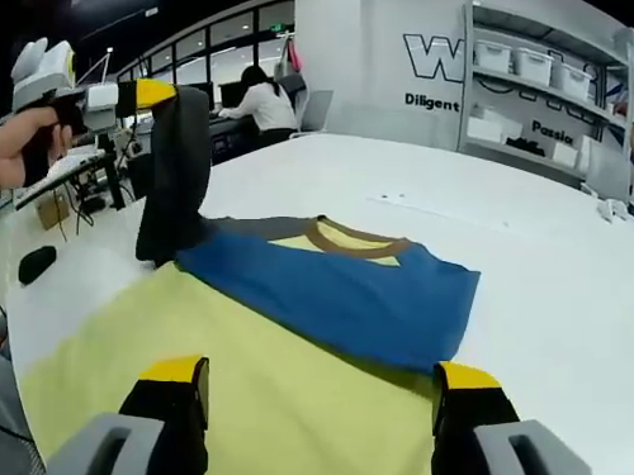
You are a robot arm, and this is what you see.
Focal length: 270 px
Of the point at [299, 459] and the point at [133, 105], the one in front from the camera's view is the point at [299, 459].
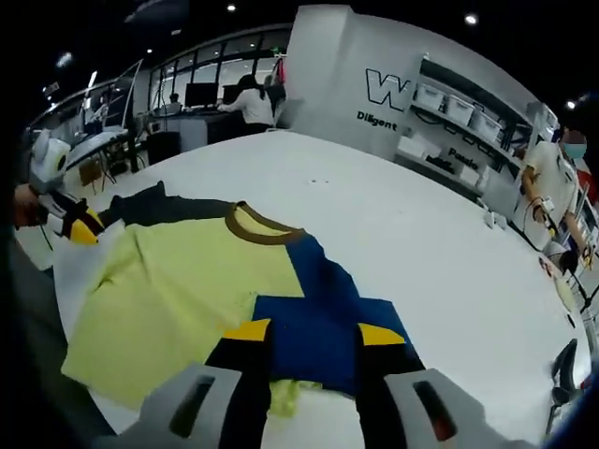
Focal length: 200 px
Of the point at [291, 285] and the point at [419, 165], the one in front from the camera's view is the point at [291, 285].
